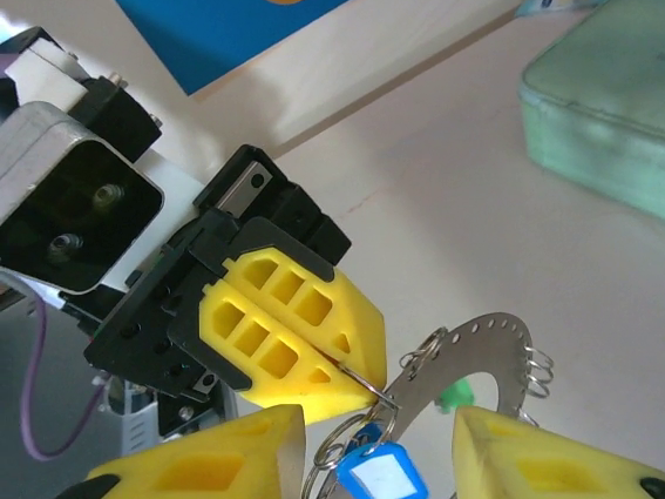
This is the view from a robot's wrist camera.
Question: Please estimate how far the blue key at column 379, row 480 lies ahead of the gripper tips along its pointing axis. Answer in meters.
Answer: Approx. 0.026 meters.

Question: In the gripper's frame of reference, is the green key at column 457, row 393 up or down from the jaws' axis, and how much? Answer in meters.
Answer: 0.049 meters down.

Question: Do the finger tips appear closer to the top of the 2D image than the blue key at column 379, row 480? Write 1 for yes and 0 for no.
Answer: 1.

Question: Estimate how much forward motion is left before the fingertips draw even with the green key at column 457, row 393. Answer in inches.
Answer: Approx. 2.5 inches.

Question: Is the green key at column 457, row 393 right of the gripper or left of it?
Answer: Right.

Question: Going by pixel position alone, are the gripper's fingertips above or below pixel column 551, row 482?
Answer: Above.

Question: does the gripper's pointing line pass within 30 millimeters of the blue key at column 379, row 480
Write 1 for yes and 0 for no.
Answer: 0

